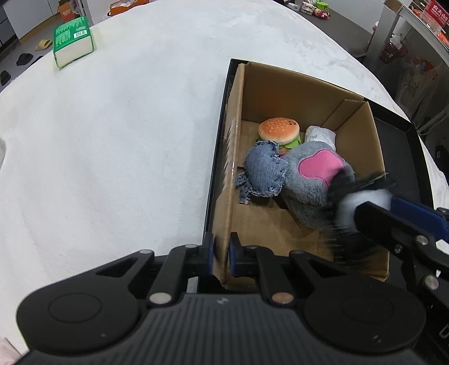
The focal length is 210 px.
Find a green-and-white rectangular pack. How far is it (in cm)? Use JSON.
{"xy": [73, 42], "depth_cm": 25.9}
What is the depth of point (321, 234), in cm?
20.5
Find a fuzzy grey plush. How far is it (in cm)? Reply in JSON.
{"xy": [306, 185], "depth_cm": 16.2}
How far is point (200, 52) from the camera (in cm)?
30.1
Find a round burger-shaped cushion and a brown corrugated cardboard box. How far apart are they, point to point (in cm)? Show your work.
Round burger-shaped cushion: at (279, 132), depth ≈ 19.8 cm
Brown corrugated cardboard box: at (281, 93), depth ≈ 18.8 cm
Offset in the image plane ≈ 3.9 cm
Depth offset = 19.8 − 18.8 = 1.0 cm
Straight-line distance = √(offset in the image plane² + depth offset²) = √(3.9² + 1.0²) = 4.0 cm
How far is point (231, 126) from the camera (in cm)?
15.1
